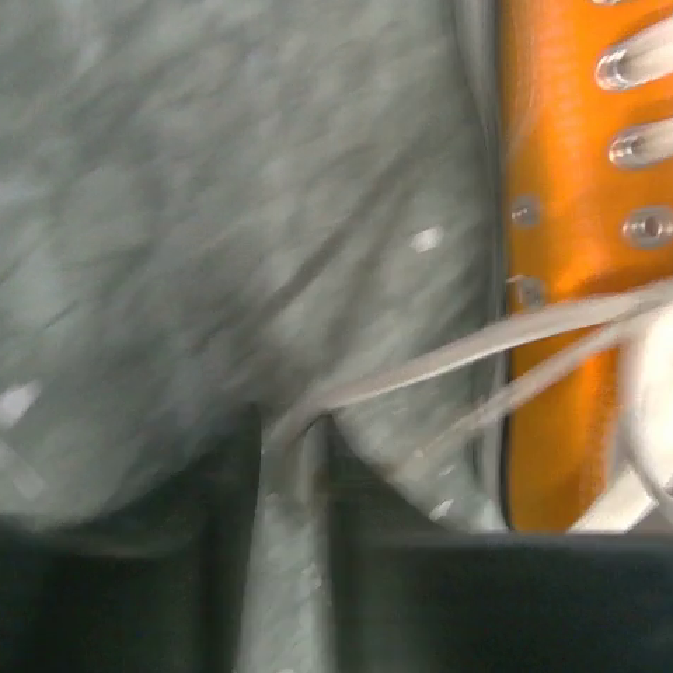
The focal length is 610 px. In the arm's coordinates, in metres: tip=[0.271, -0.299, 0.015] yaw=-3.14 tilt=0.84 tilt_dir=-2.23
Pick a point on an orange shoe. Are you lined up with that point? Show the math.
Orange shoe: at (640, 175)
Where the gripper would land if lowered straight down: (271, 400)
Error right in the picture ~ 0.074 m
Error up in the picture ~ 0.057 m
Picture right, in the arm's axes = (cos(yaw), sin(yaw)) = (cos(-3.14), sin(-3.14)) = (-1.000, -0.002)
Picture up, in the arm's axes = (-sin(yaw), cos(yaw)) = (0.002, -1.000)
Move = error right * picture right + error up * picture up = 0.074 * (-1.000, -0.002) + 0.057 * (0.002, -1.000) = (-0.074, -0.057) m
Target = tip + move = (0.271, -0.299) + (-0.074, -0.057) = (0.197, -0.356) m
Distance to move = sqrt((-0.074)**2 + (-0.057)**2) = 0.093 m
Lined up (within 0.02 m)? 0.093 >= 0.02, so no
